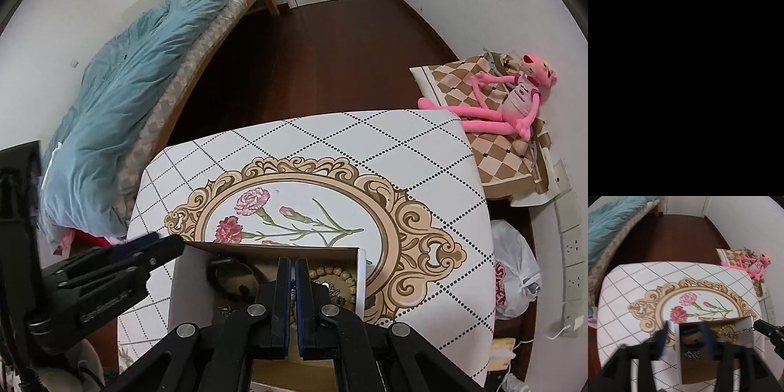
From the spot at pixel (758, 316), how far is the open cardboard box at (745, 325)?
About 14.3 cm.
Tell me if the spot at pixel (758, 316) is nearer to the camera than 10 cm. Yes or no?
No.
Depth reading at the table at (626, 289)?
About 23.3 cm.
What's the camera depth reading for the open cardboard box at (745, 325)?
About 19.4 cm.
Who's closer to the camera, the spot at pixel (653, 322) or the spot at pixel (728, 346)?
The spot at pixel (728, 346).
What's the z-distance of the spot at pixel (633, 276) from the camera?
About 25.3 cm.
Distance between the table at (626, 289) and the spot at pixel (618, 250) please
About 108.8 cm.
